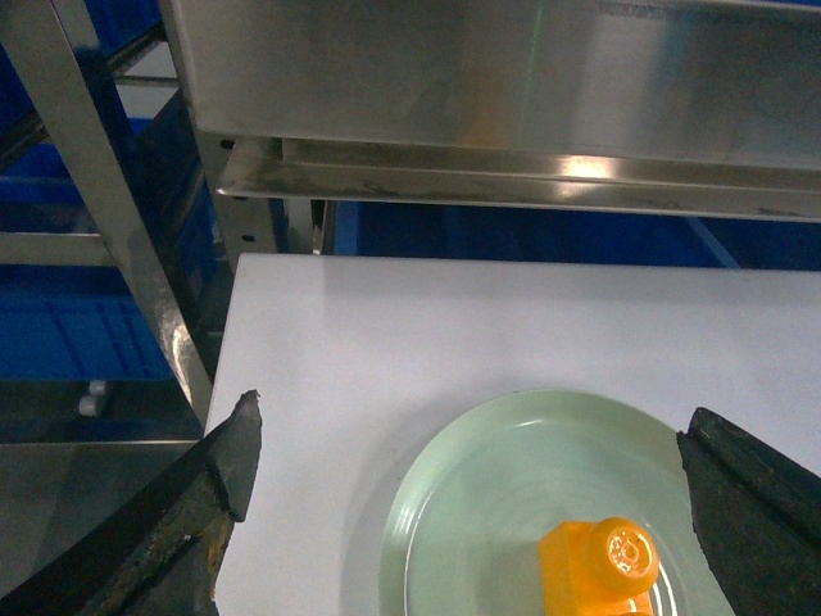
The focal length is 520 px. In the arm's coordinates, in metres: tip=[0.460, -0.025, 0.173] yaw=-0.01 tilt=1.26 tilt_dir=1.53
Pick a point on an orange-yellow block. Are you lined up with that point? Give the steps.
Orange-yellow block: at (599, 567)
Spot straight below the gripper: (413, 612)
Error right in the picture ≈ 0.063 m
Error up in the picture ≈ 0.004 m
Picture right, in the arm's axes = (cos(yaw), sin(yaw)) = (cos(-0.01), sin(-0.01)) = (1.000, -0.010)
Picture up, in the arm's axes = (-sin(yaw), cos(yaw)) = (0.010, 1.000)
Move = error right · picture right + error up · picture up = 0.063 · (1.000, -0.010) + 0.004 · (0.010, 1.000) = (0.063, 0.003) m
New position = tip + move = (0.460, -0.025) + (0.063, 0.003) = (0.523, -0.022) m
Length of the move = √(0.063² + 0.003²) = 0.063 m
Lined up (within 0.02 m)? 0.063 ≥ 0.02, so no
